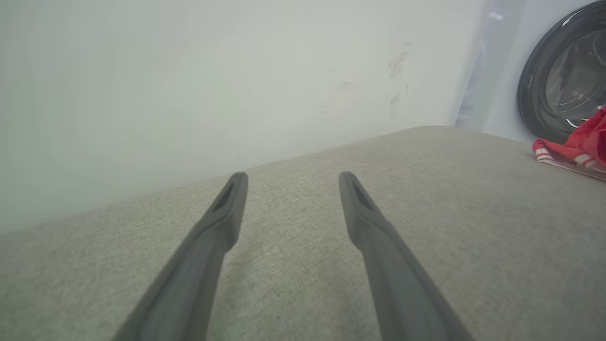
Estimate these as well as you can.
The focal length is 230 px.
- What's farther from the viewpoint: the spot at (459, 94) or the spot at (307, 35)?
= spot at (459, 94)
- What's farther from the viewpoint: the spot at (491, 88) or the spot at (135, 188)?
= spot at (491, 88)
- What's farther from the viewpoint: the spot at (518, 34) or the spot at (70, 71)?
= spot at (518, 34)
